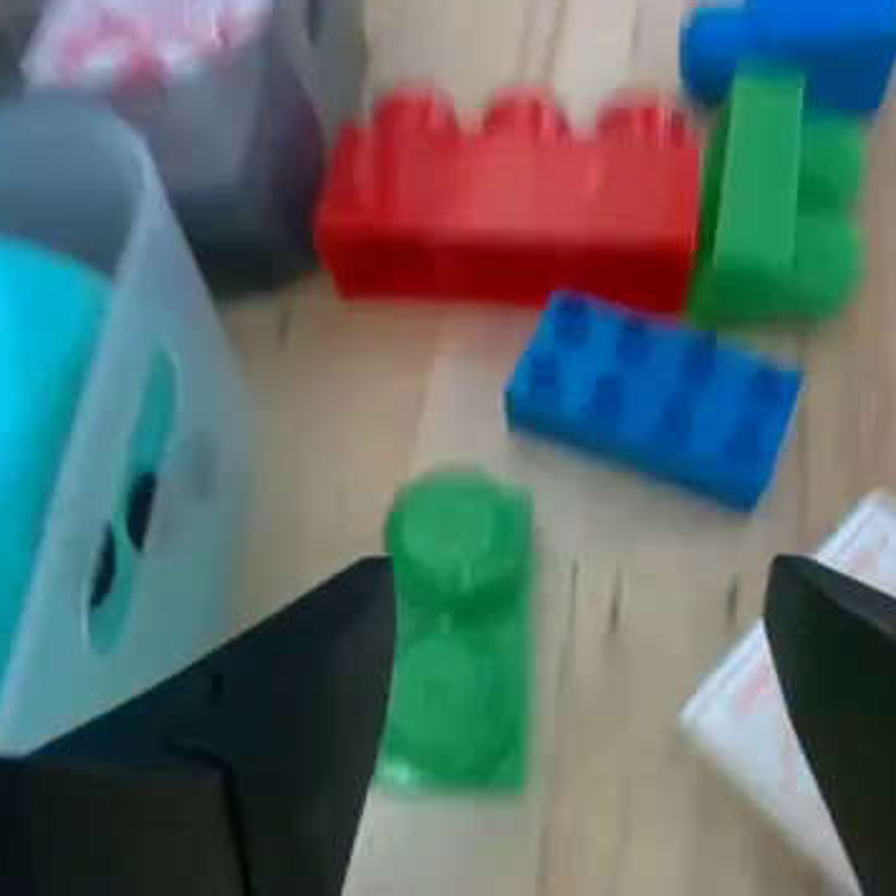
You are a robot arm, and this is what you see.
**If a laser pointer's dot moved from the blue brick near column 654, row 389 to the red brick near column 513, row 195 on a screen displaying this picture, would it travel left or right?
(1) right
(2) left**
(2) left

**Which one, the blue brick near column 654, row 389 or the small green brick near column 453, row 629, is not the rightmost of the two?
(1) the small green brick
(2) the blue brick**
(1) the small green brick

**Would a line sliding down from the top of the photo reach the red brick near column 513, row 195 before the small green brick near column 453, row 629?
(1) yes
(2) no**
(1) yes

